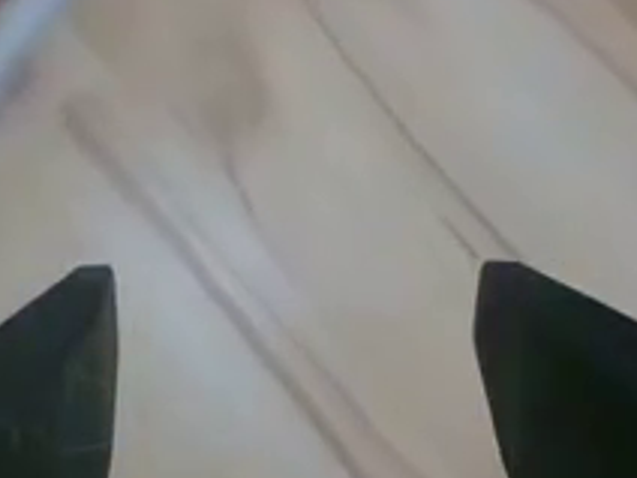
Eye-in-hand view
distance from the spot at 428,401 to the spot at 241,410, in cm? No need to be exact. 5 centimetres
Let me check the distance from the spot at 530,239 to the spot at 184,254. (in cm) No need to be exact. 9 centimetres
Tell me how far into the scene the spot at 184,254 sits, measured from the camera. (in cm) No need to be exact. 26 centimetres
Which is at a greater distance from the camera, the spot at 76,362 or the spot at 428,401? the spot at 428,401
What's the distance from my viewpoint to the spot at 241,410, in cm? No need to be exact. 25 centimetres
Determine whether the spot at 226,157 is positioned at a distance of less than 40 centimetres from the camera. yes
